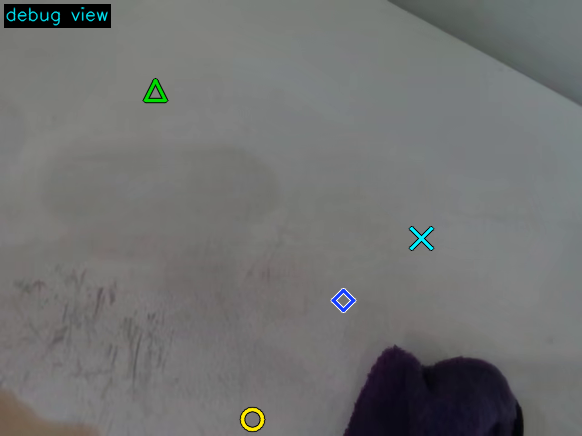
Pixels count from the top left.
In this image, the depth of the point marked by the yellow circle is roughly 234 millimetres.
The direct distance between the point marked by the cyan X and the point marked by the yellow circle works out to 128 millimetres.
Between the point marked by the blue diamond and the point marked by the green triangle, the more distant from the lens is the point marked by the green triangle.
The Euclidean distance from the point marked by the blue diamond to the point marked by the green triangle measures 158 millimetres.
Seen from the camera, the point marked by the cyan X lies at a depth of 294 millimetres.
